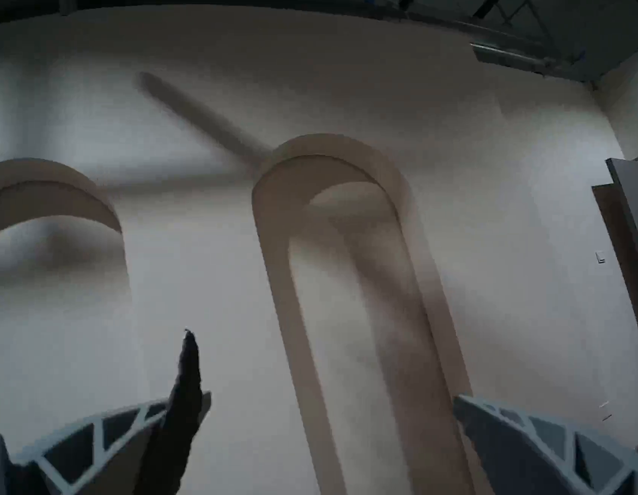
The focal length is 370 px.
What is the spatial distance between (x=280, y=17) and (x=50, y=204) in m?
1.449

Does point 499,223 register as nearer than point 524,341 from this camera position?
No

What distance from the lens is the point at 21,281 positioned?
52.12 inches

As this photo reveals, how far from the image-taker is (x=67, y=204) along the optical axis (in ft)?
4.837

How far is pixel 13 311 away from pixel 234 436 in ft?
3.221

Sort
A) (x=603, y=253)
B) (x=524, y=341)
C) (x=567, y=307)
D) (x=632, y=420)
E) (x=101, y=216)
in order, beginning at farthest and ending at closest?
(x=603, y=253)
(x=632, y=420)
(x=567, y=307)
(x=524, y=341)
(x=101, y=216)

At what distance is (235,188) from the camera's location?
152.4 centimetres

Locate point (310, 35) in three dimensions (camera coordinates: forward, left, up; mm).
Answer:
(1961, 49, 1126)

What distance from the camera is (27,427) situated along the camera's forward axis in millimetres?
1158

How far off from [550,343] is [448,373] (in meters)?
0.610

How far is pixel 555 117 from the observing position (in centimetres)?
291.6

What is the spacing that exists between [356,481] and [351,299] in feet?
2.680

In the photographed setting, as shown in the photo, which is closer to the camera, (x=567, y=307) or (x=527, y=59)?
(x=567, y=307)

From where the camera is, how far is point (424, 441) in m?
1.596

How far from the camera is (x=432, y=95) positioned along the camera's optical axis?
82.63 inches

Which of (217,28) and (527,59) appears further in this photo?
(527,59)

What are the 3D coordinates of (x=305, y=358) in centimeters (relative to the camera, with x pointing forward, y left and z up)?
(156.7, 6.4, -47.7)

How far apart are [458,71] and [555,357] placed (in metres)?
1.788

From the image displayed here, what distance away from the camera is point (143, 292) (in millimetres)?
1279

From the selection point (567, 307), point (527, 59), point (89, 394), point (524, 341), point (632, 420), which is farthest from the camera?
point (527, 59)

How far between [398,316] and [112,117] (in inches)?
60.19

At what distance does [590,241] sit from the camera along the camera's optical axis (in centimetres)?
253.3

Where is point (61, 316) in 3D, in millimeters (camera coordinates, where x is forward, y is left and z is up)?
(1329, 995, -246)
